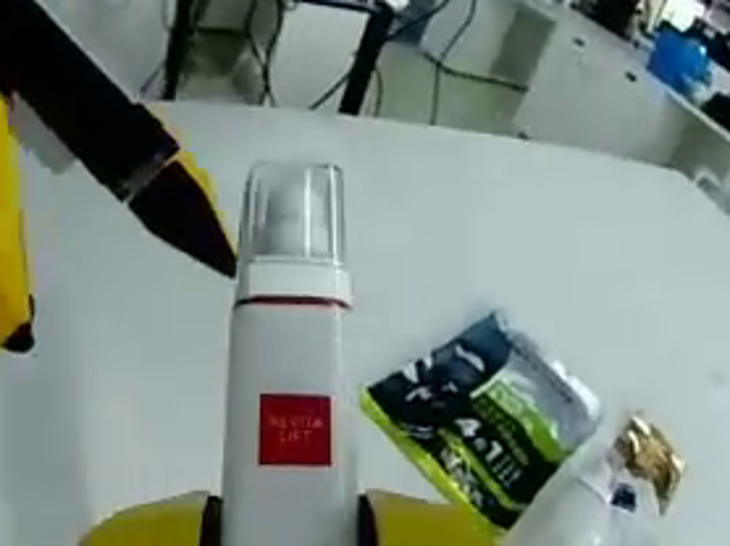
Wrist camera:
<question>What is the depth value of the red label at pixel (x=292, y=421)?</question>
<answer>0.11m</answer>
